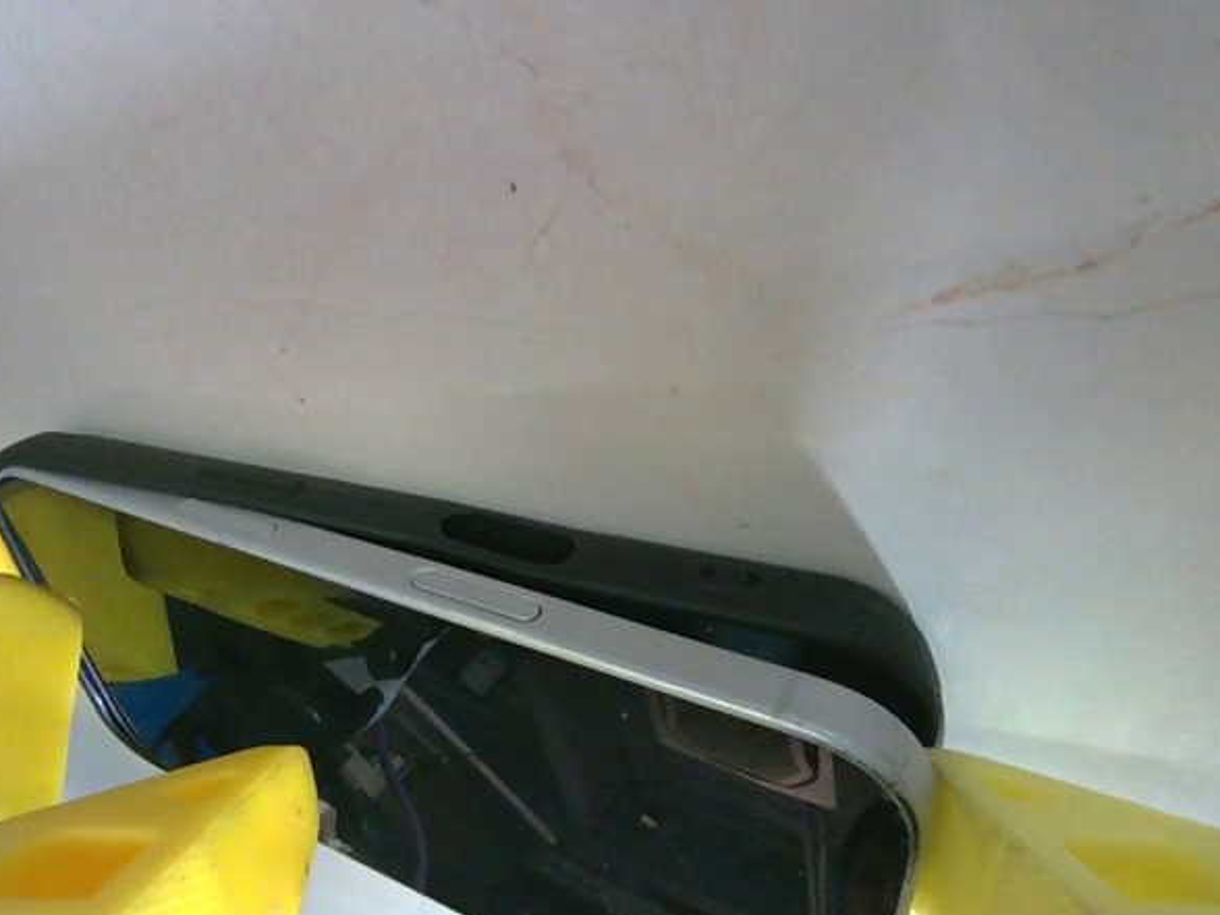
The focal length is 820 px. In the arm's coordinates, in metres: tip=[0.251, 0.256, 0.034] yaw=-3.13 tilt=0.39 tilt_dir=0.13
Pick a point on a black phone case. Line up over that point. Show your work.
Black phone case: at (731, 602)
Where the gripper would land: (619, 765)
Error right in the image ≈ 0.009 m
Error up in the image ≈ 0.021 m
Image right, in the arm's axes = (cos(yaw), sin(yaw)) = (cos(-3.13), sin(-3.13)) = (-1.000, -0.012)
Image up, in the arm's axes = (-sin(yaw), cos(yaw)) = (0.012, -1.000)
Move = error right × image right + error up × image up = 0.009 × (-1.000, -0.012) + 0.021 × (0.012, -1.000) = (-0.009, -0.021) m
Goal = tip + move = (0.251, 0.256) + (-0.009, -0.021) = (0.242, 0.235) m
Distance to move = √((-0.009)² + (-0.021)²) = 0.023 m
Lined up to begin with (within 0.02 m)? 0.023 ≥ 0.02, so no
